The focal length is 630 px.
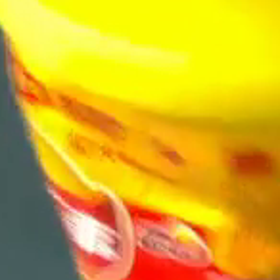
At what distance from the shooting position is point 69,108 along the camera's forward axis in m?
0.083

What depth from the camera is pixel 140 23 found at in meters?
0.072

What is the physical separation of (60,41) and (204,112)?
0.061 ft

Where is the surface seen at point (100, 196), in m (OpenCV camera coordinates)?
(-0.006, 0.009, 0.093)

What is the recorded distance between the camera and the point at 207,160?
3.04 inches

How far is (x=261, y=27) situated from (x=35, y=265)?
24.7 cm

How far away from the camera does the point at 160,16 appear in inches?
2.84

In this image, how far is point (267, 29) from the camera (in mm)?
70

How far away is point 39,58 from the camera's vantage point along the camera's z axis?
0.257 ft

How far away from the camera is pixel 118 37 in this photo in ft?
0.235

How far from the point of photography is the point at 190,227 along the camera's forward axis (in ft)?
0.291

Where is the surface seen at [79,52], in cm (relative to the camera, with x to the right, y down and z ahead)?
(-0.7, -1.0, 7.4)

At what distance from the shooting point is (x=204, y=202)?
0.084 m

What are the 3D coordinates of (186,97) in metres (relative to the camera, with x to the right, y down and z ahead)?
(0.005, -0.005, 0.071)
